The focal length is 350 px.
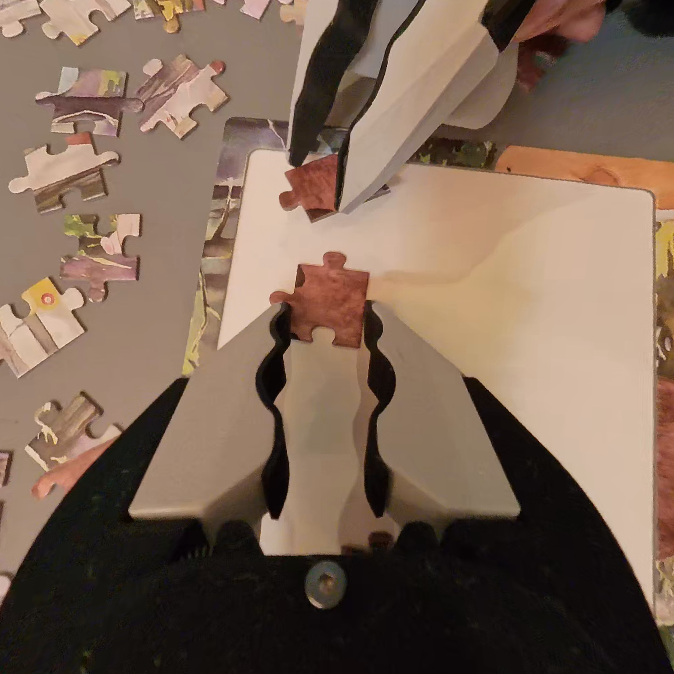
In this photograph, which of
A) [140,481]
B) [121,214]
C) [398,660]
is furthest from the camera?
[121,214]

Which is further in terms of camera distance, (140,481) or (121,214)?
(121,214)

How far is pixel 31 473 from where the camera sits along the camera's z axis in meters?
0.144

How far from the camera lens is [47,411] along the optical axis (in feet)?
0.481

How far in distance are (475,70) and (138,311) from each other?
0.495 ft

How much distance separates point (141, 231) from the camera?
0.527 ft

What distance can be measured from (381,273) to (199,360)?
8.8 centimetres

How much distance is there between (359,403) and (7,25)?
0.818 ft

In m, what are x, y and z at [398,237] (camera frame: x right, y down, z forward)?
(0.028, -0.045, 0.161)

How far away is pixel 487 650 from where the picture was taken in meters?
0.044

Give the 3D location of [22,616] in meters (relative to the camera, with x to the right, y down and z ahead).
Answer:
(-0.044, 0.039, 0.049)

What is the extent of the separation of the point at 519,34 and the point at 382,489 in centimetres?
13.7

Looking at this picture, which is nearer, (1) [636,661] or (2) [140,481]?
(1) [636,661]

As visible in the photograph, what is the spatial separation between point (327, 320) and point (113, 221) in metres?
0.107

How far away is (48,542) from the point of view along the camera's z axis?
0.188 ft

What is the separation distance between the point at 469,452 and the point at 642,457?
4.95 inches

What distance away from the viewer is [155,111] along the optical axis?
168mm

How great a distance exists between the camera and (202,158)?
0.166 m

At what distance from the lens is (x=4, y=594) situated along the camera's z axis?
5.37 inches

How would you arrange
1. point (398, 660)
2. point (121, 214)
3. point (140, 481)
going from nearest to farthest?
point (398, 660), point (140, 481), point (121, 214)

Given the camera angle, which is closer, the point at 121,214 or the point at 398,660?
the point at 398,660

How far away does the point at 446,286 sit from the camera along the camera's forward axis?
0.518ft

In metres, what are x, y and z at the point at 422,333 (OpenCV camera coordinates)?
(0.037, -0.001, 0.155)
